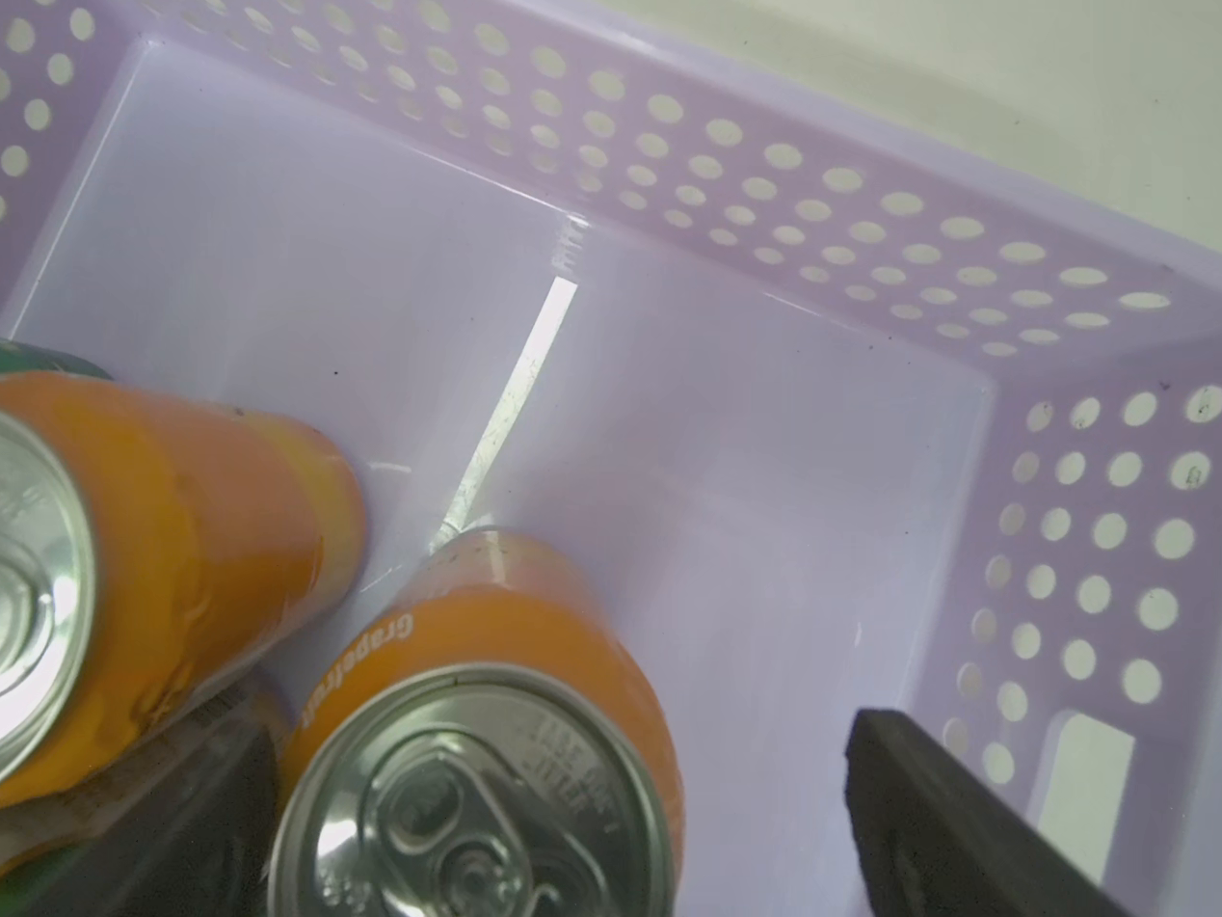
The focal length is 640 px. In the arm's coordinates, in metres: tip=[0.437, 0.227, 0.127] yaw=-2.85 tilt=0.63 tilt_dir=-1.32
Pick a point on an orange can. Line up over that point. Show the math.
Orange can: at (483, 722)
Going straight down, the gripper lands at: (523, 737)
Error right in the image ≈ -0.005 m
Error up in the image ≈ 0.003 m
Image right, in the arm's axes = (cos(yaw), sin(yaw)) = (cos(-2.85), sin(-2.85)) = (-0.958, -0.287)
Image up, in the arm's axes = (-sin(yaw), cos(yaw)) = (0.287, -0.958)
Move = error right × image right + error up × image up = -0.005 × (-0.958, -0.287) + 0.003 × (0.287, -0.958) = (0.006, -0.001) m
Target = tip + move = (0.437, 0.227) + (0.006, -0.001) = (0.443, 0.226) m
Length of the move = √(0.006² + (-0.001)²) = 0.006 m
Lined up before moving (within 0.02 m)? 0.006 < 0.02, so yes
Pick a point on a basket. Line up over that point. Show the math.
Basket: at (907, 429)
Going straight down, the gripper lands at: (523, 737)
Error right in the image ≈ 0.131 m
Error up in the image ≈ 0.054 m
Image right, in the arm's axes = (cos(yaw), sin(yaw)) = (cos(-2.85), sin(-2.85)) = (-0.958, -0.287)
Image up, in the arm's axes = (-sin(yaw), cos(yaw)) = (0.287, -0.958)
Move = error right × image right + error up × image up = 0.131 × (-0.958, -0.287) + 0.054 × (0.287, -0.958) = (-0.110, -0.089) m
Target = tip + move = (0.437, 0.227) + (-0.110, -0.089) = (0.327, 0.138) m
Length of the move = √((-0.110)² + (-0.089)²) = 0.141 m
Lined up before moving (within 0.02 m)? 0.141 ≥ 0.02, so no
